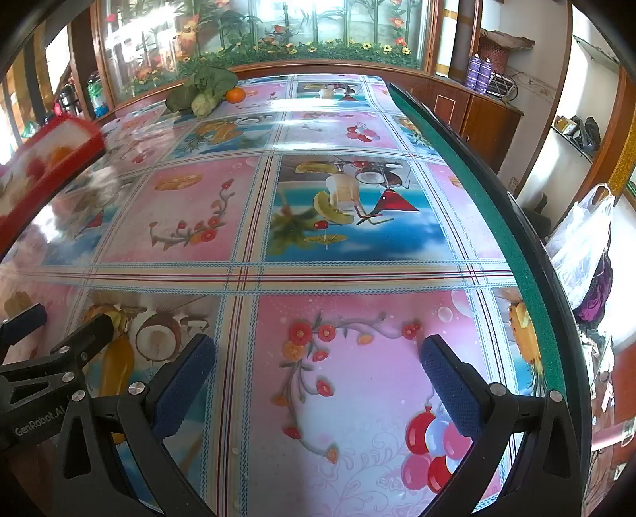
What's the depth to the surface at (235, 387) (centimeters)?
9.8cm

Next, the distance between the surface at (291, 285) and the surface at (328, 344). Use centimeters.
3.8cm

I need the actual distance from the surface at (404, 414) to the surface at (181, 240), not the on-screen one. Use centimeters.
16.9cm

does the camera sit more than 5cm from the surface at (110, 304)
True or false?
True

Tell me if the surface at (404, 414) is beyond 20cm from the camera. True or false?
False

